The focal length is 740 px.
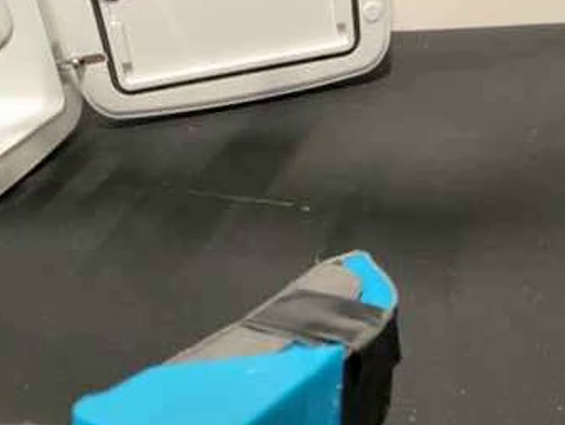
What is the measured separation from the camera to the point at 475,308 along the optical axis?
361 millimetres

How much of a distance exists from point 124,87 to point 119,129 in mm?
35

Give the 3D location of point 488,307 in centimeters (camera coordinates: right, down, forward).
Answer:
(9.8, 4.5, 36.2)

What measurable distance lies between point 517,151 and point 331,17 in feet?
0.687

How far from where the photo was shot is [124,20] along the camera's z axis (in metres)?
0.602

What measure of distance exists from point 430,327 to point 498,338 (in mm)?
30

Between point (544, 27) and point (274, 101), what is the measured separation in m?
0.270

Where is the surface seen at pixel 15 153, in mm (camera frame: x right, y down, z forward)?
(-199, -44, 550)

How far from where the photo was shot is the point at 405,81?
637mm

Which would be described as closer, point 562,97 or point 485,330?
point 485,330

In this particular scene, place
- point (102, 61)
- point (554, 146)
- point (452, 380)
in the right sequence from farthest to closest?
1. point (102, 61)
2. point (554, 146)
3. point (452, 380)

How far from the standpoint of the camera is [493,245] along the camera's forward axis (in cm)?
40.7

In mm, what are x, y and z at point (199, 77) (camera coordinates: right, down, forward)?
(-69, -113, 621)

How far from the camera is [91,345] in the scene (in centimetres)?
37.1

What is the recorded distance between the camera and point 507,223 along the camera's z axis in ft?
1.388

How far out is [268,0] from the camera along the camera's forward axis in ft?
2.006

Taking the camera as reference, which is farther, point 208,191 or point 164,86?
point 164,86

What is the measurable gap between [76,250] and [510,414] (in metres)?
0.271

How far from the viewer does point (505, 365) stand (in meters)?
0.327

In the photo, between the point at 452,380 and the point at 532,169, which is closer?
the point at 452,380

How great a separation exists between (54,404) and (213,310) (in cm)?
9.0

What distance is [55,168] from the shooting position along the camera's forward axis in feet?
1.867

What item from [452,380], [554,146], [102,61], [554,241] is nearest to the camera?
[452,380]
